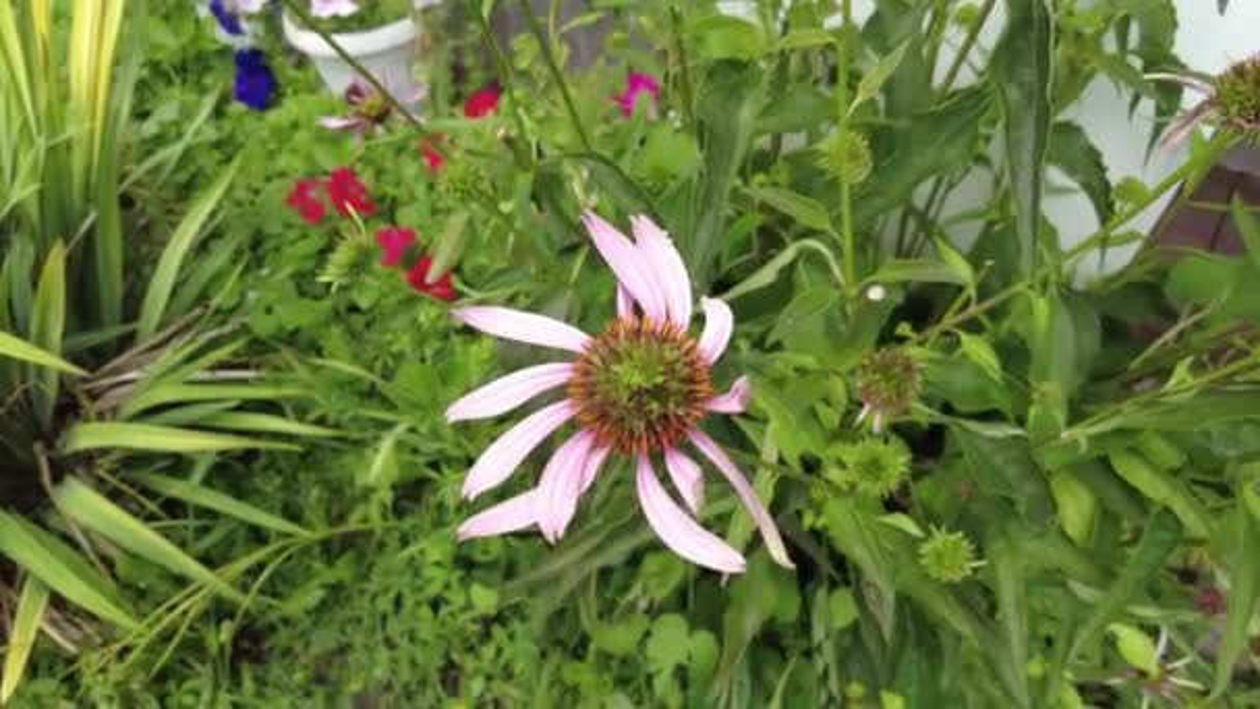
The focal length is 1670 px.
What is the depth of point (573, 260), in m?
0.557
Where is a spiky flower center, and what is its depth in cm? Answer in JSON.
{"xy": [641, 386], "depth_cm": 44.7}
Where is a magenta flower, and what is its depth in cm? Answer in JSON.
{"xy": [616, 405], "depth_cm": 44.9}
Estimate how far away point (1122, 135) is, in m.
0.619
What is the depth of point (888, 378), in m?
0.466
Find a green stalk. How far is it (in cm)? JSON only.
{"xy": [1157, 193], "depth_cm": 44.5}
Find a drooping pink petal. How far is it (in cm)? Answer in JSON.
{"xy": [745, 496], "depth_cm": 42.2}
